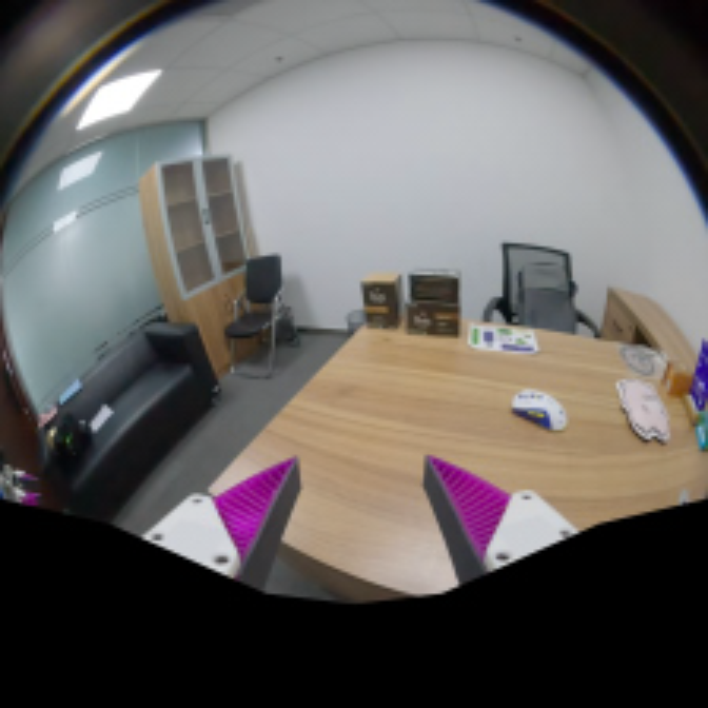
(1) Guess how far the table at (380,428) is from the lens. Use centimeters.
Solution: 47.5cm
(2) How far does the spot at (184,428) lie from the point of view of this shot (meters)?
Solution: 1.488m
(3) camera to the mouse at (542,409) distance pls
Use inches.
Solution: 15.8in
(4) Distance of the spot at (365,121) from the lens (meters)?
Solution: 1.463m
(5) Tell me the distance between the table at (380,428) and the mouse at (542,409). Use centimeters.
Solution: 29.8cm
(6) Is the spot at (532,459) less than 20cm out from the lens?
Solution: No
